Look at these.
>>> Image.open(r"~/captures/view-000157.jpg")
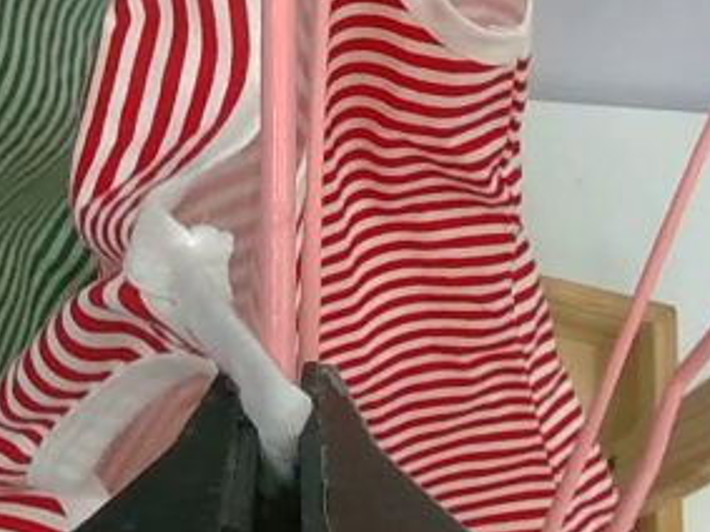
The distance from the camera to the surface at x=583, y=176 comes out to 765 mm.
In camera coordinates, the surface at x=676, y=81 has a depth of 803 mm.
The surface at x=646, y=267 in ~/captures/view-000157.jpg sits 689 mm from the camera.
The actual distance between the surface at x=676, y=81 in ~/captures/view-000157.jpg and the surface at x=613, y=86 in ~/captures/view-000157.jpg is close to 51 mm.
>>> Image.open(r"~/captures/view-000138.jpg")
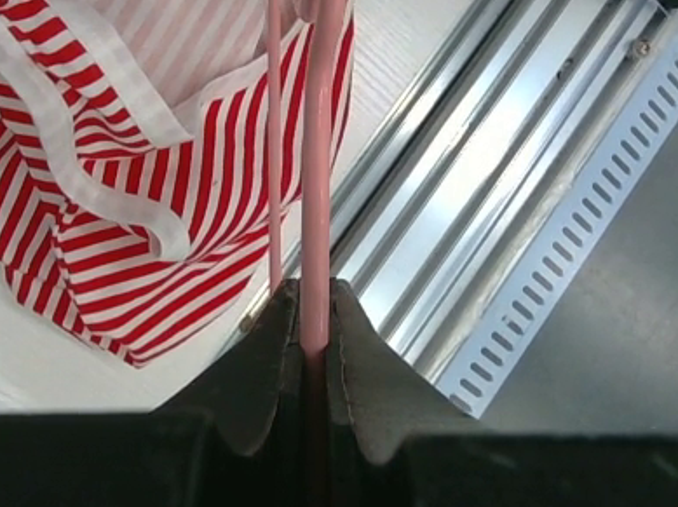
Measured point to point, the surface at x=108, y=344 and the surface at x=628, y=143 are 327 mm apart.
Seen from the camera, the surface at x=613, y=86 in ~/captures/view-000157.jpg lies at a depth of 799 mm.
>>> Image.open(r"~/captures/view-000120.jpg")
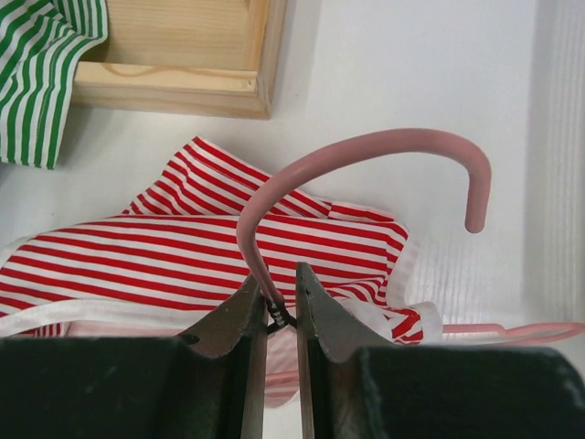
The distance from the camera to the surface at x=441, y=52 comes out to 292 mm.
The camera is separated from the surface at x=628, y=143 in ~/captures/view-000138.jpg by 426 mm.
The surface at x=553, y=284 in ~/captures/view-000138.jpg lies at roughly 424 mm from the camera.
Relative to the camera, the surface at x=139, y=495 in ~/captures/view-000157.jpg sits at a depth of 92 mm.
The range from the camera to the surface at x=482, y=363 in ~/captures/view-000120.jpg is 33 mm.
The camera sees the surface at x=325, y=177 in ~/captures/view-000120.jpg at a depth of 293 mm.
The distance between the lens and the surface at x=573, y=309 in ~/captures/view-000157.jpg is 648 mm.
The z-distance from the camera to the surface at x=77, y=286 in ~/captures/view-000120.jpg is 226 mm.
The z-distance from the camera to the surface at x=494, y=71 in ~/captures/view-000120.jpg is 284 mm.
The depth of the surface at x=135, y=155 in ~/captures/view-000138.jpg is 263 mm.
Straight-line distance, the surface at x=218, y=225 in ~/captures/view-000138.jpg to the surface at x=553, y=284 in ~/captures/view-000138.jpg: 242 mm.
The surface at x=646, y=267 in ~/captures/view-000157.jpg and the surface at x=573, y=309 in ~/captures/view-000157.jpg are 76 mm apart.
